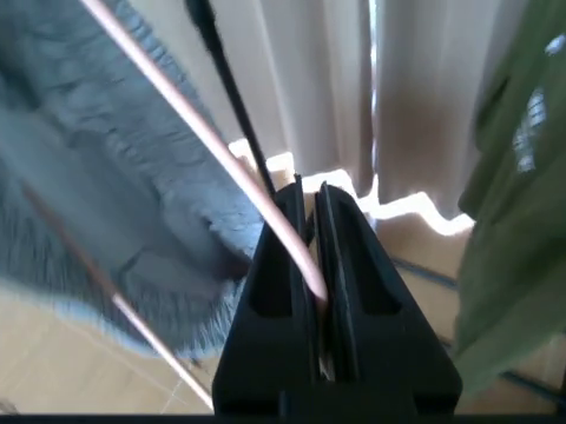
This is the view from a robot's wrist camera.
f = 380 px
**Question:** Compute the depth of point [184, 389] in camera coordinates. Report lengths in centimeters. Leave out the unit.
**Answer:** 108.2

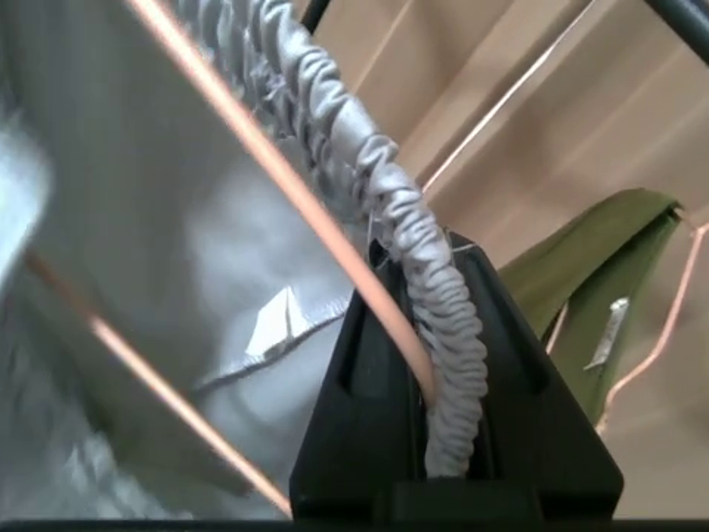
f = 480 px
**Question:** Compute the depth of point [697, 228] in camera coordinates. Report lengths in centimeters. Leave out the unit.
**Answer:** 48.2

